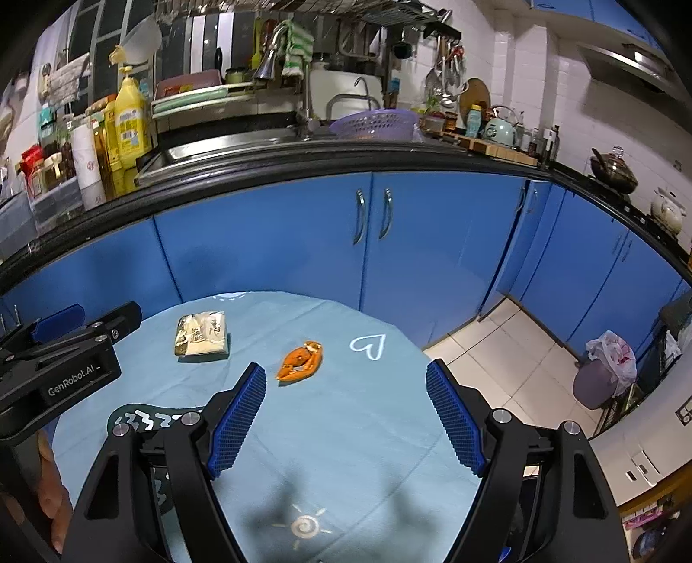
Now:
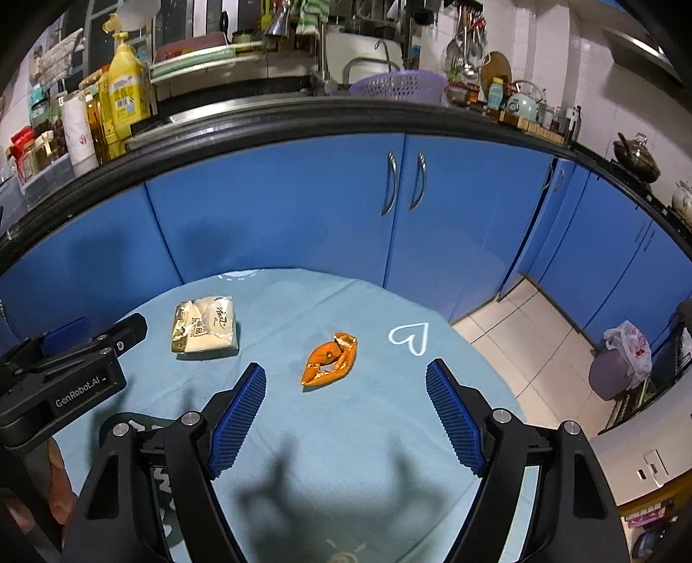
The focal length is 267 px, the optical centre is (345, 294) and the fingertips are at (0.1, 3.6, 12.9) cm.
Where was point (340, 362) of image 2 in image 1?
[309, 364]
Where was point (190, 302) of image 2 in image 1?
[190, 315]
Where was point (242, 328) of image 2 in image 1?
[232, 337]
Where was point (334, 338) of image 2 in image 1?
[305, 345]
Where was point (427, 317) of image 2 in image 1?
[385, 330]
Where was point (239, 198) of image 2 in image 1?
[230, 231]
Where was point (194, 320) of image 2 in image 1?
[193, 330]
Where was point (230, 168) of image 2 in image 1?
[223, 206]
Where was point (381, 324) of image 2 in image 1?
[344, 335]
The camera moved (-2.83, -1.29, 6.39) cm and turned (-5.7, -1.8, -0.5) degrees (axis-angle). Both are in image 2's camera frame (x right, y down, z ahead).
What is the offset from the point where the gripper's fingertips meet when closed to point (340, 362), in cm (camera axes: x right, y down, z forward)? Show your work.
In image 1: (309, 364)
Lens distortion: small
Without the rotation = (309, 364) rotated by (5.7, 1.8, 0.5) degrees = (318, 336)
Shift in y = 336 - 362 = -26 px
Pixels from centre = 336 - 294 = 42 px
Depth = (focal length * move down - pixels from centre * move ahead) / shift = (267 * (-1.29) - 42 * 6.39) / (-26) = (-344.43 - 268.38) / (-26) = -612.81 / (-26) = 23.6 cm
Right of the camera = (x - centre x) * depth / focal length = (340 - 345) * 23.6 / 267 = -0.4 cm
Down from the camera = (y - centre y) * depth / focal length = (362 - 294) * 23.6 / 267 = 6.0 cm
Offset = (right, down, depth) - fingertips = (-0.4, 6.0, 23.6) - (0.1, 3.6, 12.9) = (-0.5, 2.4, 10.7) cm
Between the fingers? no
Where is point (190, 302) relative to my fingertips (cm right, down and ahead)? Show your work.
In image 1: (190, 315)
Lens distortion: too large to triangulate
Depth by eye ~ 24.9 cm
Right of the camera ~ -16.5 cm
Down from the camera ~ 0.8 cm
Offset = (right, down, depth) - fingertips = (-16.5, 0.8, 24.9) - (0.1, 3.6, 12.9) = (-16.6, -2.8, 12.0) cm
Between the fingers? no
